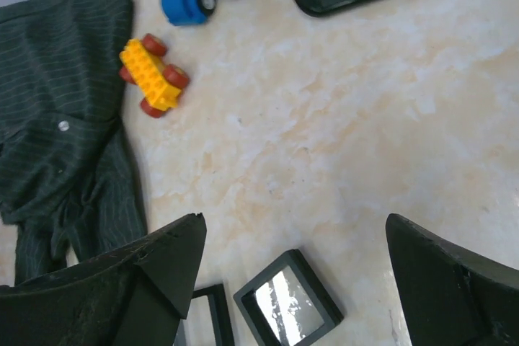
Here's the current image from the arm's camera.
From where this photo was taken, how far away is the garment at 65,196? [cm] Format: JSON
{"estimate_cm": 39.5}
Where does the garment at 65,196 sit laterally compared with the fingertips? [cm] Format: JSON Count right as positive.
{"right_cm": -29.7}
